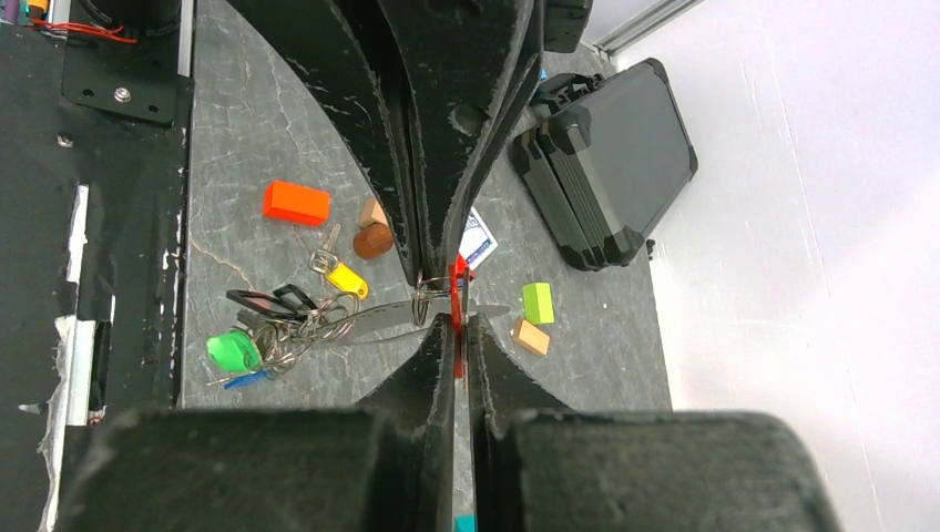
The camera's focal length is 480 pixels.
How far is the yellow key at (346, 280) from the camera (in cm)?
45.7
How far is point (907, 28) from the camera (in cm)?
60.5
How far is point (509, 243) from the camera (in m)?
0.610
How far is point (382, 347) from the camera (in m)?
0.465
